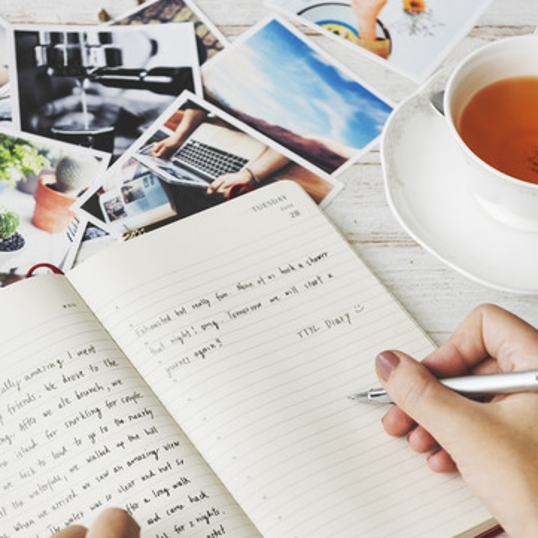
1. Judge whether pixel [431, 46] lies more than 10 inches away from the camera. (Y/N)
Y
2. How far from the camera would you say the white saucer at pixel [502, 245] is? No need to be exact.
I'd estimate 58 centimeters.
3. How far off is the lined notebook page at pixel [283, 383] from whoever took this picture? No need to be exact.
Maybe 54 centimeters.
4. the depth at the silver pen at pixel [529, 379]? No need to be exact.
Close to 48 centimeters.
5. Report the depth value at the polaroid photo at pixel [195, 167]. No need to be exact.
Depth: 61 centimeters.
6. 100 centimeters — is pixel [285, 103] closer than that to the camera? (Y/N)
Y
